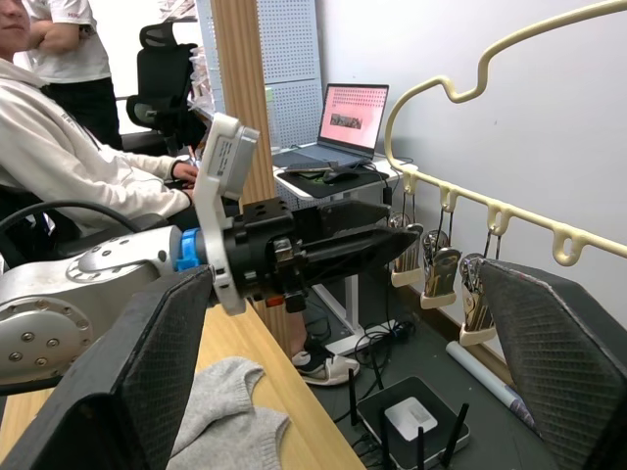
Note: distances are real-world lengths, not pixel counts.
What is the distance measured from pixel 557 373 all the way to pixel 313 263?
0.155 meters

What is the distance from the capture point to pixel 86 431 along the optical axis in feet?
0.188

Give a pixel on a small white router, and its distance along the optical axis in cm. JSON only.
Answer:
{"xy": [407, 420], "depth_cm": 102.9}

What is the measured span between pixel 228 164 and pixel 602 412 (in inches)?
7.52

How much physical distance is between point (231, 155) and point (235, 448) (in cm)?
26.9

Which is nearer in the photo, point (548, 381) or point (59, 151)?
point (548, 381)

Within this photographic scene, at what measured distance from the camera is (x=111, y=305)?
20.7 cm

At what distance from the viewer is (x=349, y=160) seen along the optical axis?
1.243m

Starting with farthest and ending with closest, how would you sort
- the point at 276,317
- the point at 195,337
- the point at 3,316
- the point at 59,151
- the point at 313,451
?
the point at 59,151, the point at 276,317, the point at 313,451, the point at 3,316, the point at 195,337

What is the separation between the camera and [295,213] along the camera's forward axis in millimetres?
240

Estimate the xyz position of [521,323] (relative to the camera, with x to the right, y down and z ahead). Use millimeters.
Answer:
(46, 20, 85)

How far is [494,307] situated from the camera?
10.0 cm

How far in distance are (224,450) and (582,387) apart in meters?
0.342

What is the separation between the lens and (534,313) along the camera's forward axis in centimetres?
8.0

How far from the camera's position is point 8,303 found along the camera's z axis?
7.38 inches

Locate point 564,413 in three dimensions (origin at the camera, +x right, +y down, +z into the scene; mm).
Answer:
(47, 34, 70)

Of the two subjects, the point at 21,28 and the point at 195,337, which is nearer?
the point at 195,337

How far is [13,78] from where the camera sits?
2.864 feet
